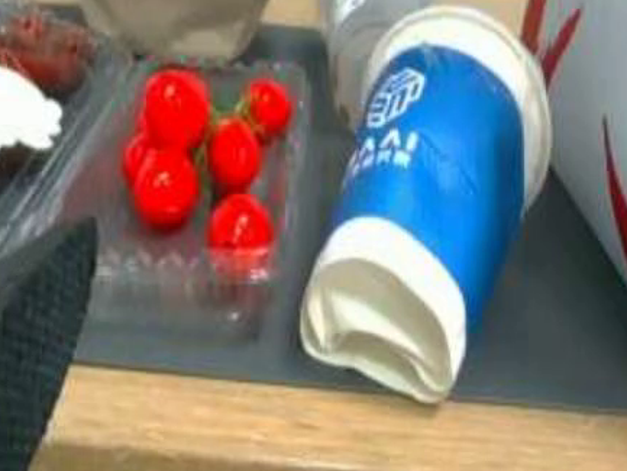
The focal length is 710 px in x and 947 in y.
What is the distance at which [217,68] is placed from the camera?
50.5cm

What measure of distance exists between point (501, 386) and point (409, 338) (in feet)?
0.149

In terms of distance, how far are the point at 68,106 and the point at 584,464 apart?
0.321 metres

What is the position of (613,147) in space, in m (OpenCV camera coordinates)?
(0.135, -0.030, 0.314)

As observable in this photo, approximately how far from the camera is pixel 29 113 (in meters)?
0.373

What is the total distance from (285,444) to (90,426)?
0.068 m

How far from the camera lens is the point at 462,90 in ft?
0.932

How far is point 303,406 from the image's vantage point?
0.260m

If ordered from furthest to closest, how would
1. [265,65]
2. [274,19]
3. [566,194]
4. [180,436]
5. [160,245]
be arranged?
[274,19]
[265,65]
[566,194]
[160,245]
[180,436]

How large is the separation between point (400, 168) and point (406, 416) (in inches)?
2.69

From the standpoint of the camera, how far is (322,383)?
270 millimetres

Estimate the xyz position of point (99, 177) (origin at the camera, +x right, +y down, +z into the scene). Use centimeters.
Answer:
(-10.4, -2.1, 34.3)

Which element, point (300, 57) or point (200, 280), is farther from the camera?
point (300, 57)

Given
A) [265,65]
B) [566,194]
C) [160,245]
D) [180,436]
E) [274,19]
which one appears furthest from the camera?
[274,19]

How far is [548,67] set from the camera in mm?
390

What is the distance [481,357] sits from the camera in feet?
0.938

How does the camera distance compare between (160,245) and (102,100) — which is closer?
(160,245)

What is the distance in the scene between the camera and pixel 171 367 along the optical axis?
272 mm

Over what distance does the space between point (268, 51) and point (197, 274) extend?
311 mm

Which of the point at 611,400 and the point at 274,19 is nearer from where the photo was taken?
the point at 611,400

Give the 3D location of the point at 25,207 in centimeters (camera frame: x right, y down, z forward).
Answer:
(-13.7, -1.0, 33.7)

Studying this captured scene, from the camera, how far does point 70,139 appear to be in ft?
1.244

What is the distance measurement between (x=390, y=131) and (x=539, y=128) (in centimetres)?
7.8
